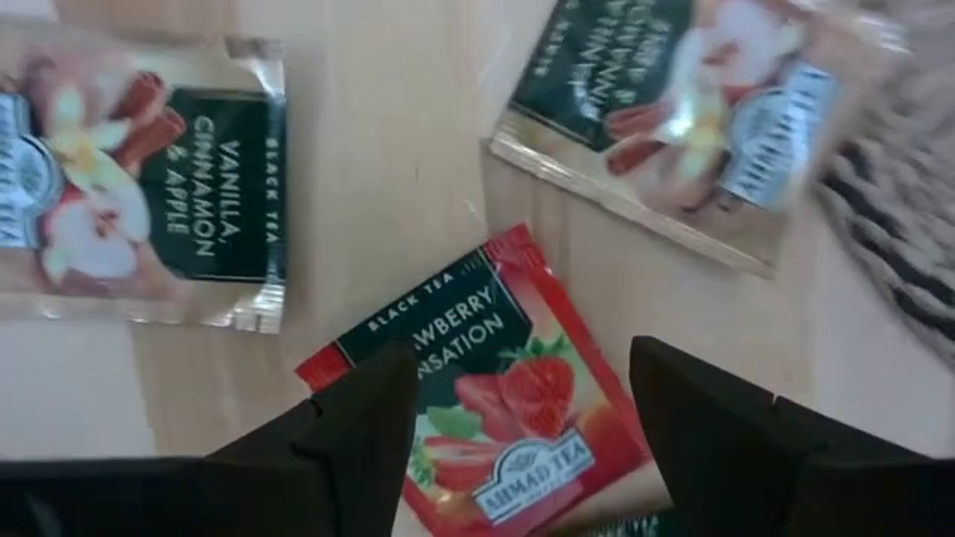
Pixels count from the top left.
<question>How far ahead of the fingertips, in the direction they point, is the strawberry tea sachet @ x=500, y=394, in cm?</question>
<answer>1.0 cm.</answer>
